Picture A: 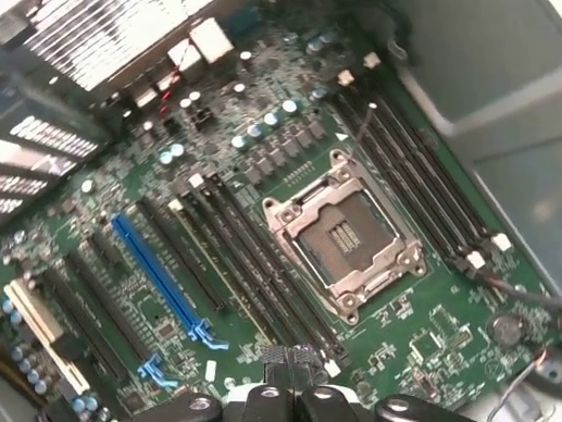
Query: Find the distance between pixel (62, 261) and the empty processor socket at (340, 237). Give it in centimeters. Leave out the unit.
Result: 19.0
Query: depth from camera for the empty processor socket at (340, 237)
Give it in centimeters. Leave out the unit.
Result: 28.9
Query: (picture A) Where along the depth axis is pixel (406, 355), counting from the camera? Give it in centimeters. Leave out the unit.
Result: 29.1
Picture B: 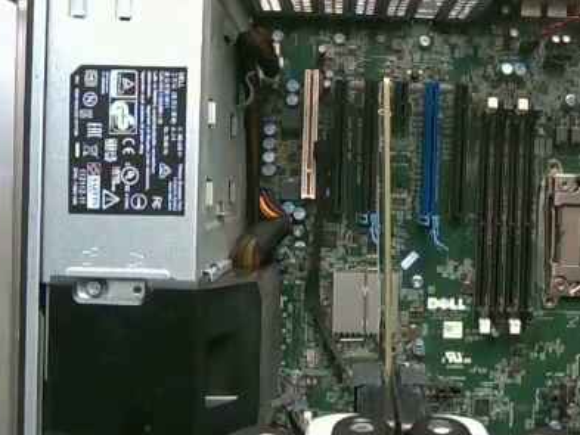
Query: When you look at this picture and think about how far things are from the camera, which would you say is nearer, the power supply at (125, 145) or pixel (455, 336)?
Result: power supply at (125, 145)
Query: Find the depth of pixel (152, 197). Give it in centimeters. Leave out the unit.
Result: 25.9
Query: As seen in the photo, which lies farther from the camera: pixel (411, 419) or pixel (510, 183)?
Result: pixel (510, 183)
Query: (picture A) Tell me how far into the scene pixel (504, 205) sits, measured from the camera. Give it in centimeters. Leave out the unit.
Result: 28.1
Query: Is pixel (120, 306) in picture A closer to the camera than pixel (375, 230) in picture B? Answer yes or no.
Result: yes
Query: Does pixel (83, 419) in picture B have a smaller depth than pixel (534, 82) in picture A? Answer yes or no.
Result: no
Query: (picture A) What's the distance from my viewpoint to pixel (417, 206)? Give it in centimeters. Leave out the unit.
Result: 29.2
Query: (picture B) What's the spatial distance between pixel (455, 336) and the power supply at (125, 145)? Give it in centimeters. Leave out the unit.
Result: 25.6
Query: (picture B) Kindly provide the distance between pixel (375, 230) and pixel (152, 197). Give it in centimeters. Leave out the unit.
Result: 17.1
